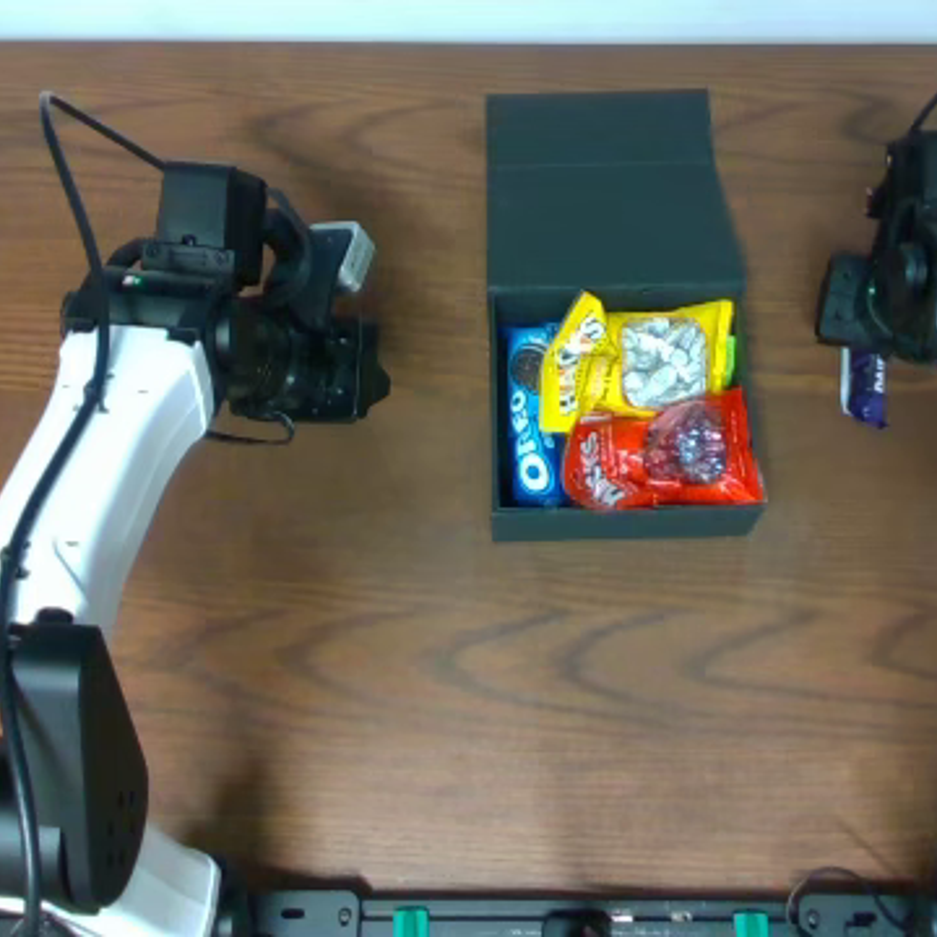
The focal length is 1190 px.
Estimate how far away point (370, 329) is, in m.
0.744
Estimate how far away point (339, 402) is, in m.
0.741
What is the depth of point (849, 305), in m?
0.887
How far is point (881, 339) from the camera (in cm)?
88.1
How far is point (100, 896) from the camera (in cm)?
46.3
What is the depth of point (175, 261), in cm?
64.7
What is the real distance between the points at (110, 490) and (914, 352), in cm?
61.1
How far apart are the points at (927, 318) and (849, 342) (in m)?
0.172
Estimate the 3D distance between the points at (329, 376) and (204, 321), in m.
0.172
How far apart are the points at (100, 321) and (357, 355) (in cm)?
19.2
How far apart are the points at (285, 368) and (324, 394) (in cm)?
4.3
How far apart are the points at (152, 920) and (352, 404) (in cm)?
31.1
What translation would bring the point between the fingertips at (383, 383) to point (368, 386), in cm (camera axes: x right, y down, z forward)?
-0.9, 0.3, -1.3
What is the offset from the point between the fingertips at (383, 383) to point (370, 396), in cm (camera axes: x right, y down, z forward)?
-0.5, 1.1, -2.8
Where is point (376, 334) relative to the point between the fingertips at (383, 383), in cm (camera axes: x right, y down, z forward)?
0.7, -2.5, -9.0
